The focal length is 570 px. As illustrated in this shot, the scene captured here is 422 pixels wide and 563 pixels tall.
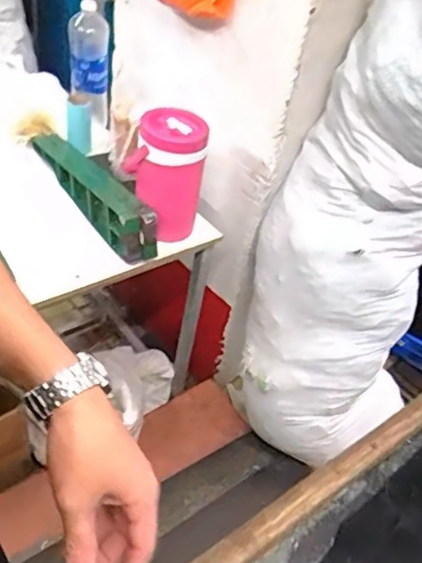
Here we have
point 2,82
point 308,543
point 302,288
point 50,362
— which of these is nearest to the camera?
point 50,362

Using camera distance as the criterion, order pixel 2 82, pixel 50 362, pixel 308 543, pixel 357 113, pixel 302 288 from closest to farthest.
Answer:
pixel 50 362 < pixel 308 543 < pixel 357 113 < pixel 302 288 < pixel 2 82

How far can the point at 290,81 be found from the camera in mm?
1248

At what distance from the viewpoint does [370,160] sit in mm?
1171

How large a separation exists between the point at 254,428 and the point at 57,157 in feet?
2.824

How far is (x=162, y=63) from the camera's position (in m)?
1.545

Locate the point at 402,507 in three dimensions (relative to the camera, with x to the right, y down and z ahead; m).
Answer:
(0.188, 0.222, 0.540)

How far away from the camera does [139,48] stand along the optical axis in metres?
1.588

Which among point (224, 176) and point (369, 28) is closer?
point (369, 28)

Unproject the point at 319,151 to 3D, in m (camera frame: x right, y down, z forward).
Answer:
(0.243, -0.288, 1.272)

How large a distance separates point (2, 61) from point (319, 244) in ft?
2.793

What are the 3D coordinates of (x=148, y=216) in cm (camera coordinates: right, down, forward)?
(-12.3, -12.7, 115.0)

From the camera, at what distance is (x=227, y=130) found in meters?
1.437

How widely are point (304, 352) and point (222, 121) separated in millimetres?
607

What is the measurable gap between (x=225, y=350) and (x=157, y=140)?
0.856 meters

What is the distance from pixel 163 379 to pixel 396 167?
0.900m

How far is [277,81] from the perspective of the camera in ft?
4.194

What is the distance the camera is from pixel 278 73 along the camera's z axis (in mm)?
1269

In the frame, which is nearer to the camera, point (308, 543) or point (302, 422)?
point (308, 543)

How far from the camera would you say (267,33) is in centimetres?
125.0

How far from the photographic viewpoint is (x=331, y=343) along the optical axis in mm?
1315

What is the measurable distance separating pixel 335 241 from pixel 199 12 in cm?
56.0
